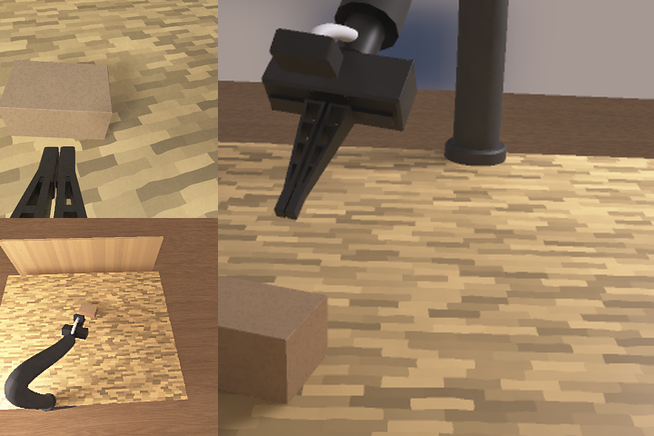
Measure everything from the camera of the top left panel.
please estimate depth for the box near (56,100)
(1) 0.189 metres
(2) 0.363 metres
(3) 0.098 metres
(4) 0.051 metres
(1) 0.189 metres
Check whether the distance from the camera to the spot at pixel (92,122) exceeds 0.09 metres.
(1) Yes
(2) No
(1) Yes
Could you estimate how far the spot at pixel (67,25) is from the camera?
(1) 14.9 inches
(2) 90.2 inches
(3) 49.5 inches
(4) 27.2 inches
(1) 14.9 inches
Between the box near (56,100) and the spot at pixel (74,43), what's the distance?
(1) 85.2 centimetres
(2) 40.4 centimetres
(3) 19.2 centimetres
(3) 19.2 centimetres
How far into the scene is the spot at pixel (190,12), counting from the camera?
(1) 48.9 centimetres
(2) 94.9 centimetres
(1) 48.9 centimetres
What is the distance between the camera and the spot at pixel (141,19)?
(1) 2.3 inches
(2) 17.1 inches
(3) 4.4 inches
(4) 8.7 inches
(2) 17.1 inches
